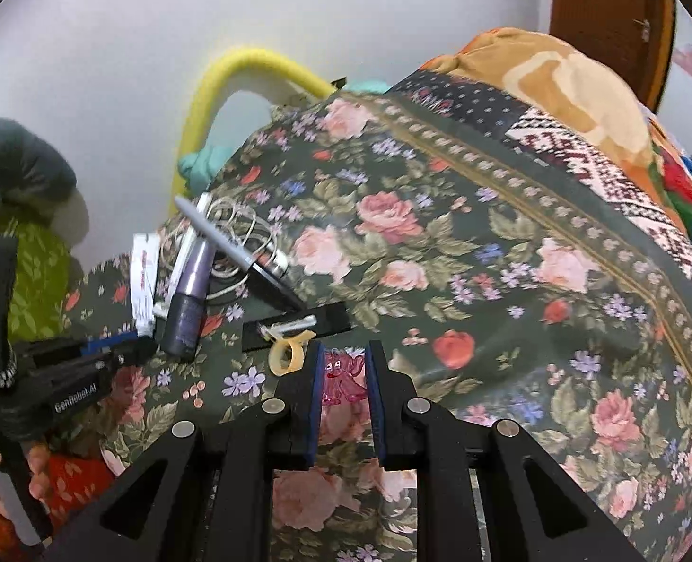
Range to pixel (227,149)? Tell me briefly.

Close to 627 mm.

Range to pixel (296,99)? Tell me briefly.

Roughly 826 mm from the viewpoint.

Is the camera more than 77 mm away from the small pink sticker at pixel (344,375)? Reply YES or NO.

YES

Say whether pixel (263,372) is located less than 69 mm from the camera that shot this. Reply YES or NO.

NO

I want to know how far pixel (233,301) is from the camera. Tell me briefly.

208 mm.

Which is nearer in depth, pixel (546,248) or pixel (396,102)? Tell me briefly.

pixel (546,248)

